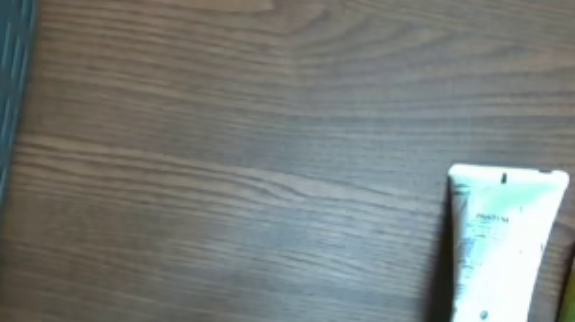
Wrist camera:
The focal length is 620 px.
* **viewer distance to the surface at [435, 285]:** 41.6 centimeters
* **distance camera to the surface at [503, 36]:** 45.1 centimeters
* **measured depth of the surface at [323, 25]:** 43.8 centimeters
* **the surface at [185, 167] camera distance:** 41.2 centimeters
* **estimated depth of the surface at [401, 252]:** 41.7 centimeters
* **spatial distance the surface at [401, 252] to the surface at [435, 285]:** 3.2 centimeters
